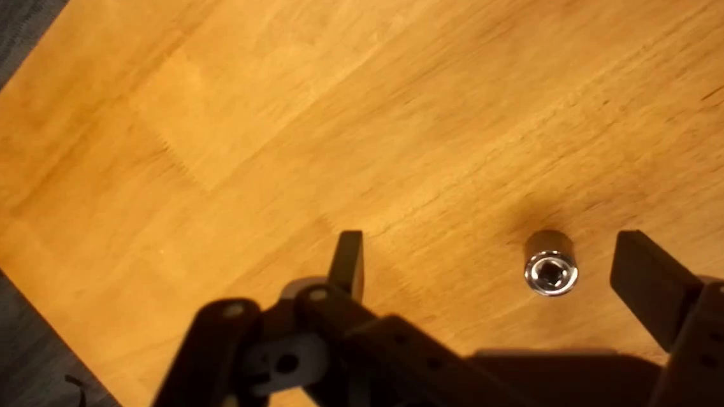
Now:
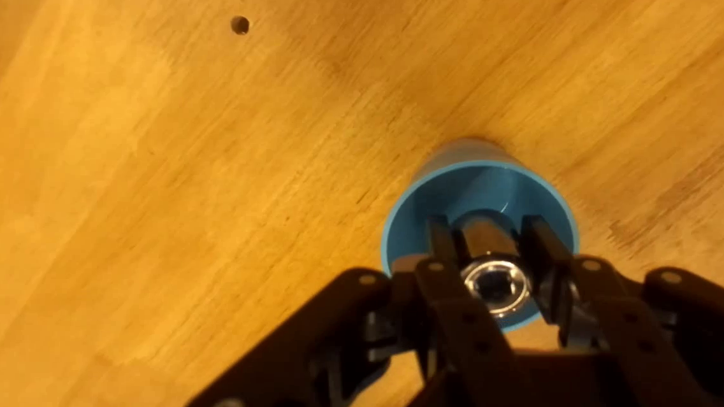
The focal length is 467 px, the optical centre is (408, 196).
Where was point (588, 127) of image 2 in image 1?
out of view
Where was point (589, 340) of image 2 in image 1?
on the gripper
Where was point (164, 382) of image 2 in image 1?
[379, 265]
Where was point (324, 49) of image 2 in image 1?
out of view
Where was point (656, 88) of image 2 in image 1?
out of view
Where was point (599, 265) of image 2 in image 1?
on the gripper
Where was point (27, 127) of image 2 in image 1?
out of view
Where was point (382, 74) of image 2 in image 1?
out of view
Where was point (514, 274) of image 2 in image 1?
moved
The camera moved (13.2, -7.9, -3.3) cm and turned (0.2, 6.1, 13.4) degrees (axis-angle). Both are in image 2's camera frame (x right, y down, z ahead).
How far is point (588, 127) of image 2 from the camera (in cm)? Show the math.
Same point in image 1: out of view, so can't triangulate
Depth ≈ 24.6 cm
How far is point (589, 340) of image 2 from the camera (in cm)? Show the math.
Same point in image 1: it moves with the camera, so can't triangulate
Depth ≈ 10.7 cm
